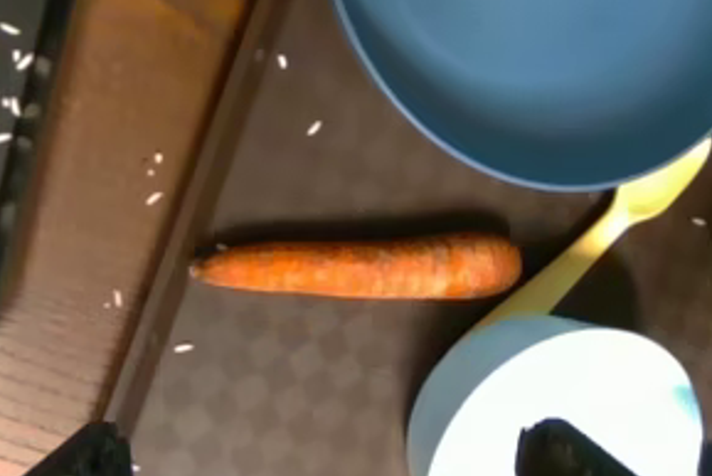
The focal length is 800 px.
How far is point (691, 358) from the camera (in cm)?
37.8
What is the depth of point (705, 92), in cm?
32.1
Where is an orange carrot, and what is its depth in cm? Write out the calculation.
Location: (464, 265)
Edges: (193, 266), (518, 266)
Apparent size = 518 - 193 = 325 px
True size ≈ 13.0 cm
Distance from the camera = focal length · true size / apparent size = 800 · 13.0 / 325 = 32.0 cm
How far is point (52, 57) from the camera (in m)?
0.28
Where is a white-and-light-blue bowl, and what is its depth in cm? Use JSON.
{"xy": [540, 366], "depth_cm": 32.8}
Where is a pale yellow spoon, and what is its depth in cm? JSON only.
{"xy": [622, 215], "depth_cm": 35.0}
